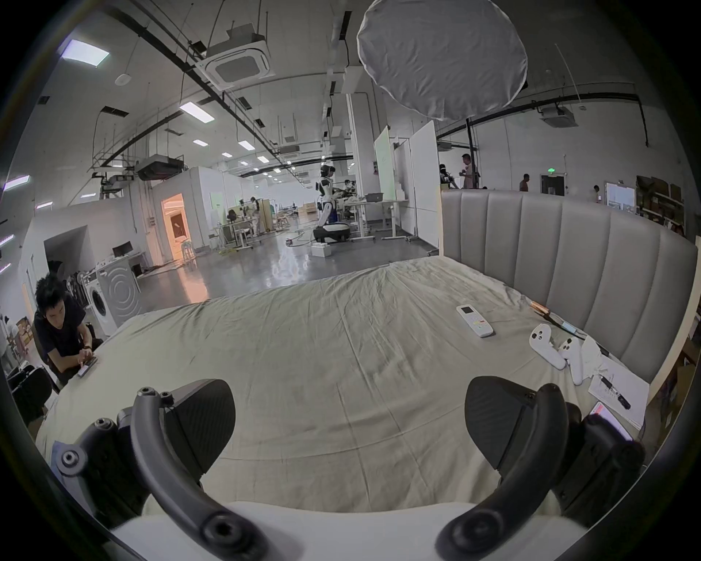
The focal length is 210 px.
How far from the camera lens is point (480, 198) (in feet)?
2.217

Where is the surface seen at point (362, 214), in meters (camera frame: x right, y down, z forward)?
(0.250, -1.486, 4.468)

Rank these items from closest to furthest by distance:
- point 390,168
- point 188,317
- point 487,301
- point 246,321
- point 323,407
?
point 323,407
point 487,301
point 246,321
point 188,317
point 390,168

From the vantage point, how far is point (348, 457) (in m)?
0.247

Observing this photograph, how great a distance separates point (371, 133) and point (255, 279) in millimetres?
5088

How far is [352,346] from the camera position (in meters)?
0.504

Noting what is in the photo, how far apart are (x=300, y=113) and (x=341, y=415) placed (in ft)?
26.722

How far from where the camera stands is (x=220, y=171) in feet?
19.395

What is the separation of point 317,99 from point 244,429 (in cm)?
765.1

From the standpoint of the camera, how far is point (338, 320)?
2.040ft

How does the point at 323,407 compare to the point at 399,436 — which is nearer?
the point at 399,436

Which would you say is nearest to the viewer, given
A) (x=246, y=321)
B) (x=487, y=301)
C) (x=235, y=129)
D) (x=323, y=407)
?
(x=323, y=407)

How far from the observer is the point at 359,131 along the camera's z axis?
15.973 feet

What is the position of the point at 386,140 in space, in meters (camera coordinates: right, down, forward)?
(0.677, -2.656, 3.325)

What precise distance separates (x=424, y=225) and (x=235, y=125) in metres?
6.567

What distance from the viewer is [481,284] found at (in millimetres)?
686

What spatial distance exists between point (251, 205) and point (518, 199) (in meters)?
7.014

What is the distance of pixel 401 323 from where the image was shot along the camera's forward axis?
562 millimetres

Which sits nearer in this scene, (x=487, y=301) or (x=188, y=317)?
(x=487, y=301)

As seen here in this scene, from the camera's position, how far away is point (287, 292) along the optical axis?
865 mm

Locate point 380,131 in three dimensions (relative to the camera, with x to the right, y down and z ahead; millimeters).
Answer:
(875, -4329, 4963)

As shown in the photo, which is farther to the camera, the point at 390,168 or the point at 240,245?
the point at 240,245

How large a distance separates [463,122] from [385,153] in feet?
17.391
